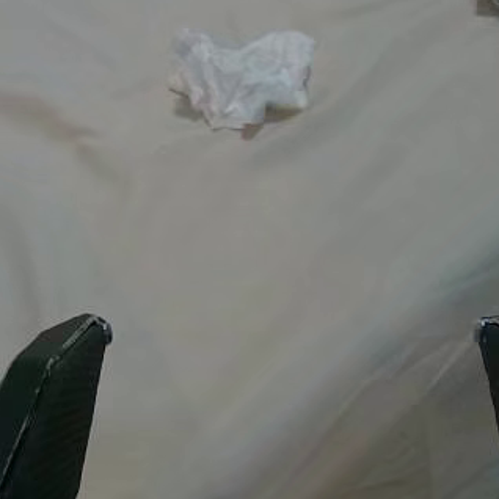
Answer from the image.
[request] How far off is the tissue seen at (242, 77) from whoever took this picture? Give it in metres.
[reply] 0.326 metres
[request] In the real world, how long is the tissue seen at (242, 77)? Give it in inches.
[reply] 2.8 inches
